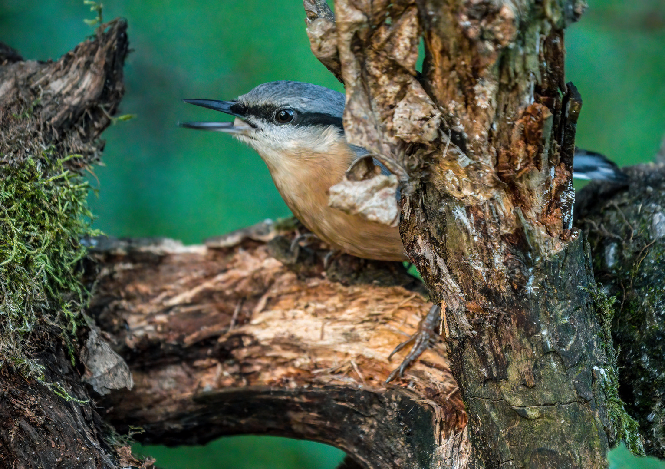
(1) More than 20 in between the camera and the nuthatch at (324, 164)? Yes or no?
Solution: no
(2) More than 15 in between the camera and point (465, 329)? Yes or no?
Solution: no
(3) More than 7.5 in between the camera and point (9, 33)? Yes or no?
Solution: yes
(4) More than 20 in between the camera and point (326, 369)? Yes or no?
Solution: no
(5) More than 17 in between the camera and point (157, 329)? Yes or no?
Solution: no
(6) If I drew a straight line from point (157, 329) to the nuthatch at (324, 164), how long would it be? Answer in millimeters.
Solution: About 74 mm, straight-line.
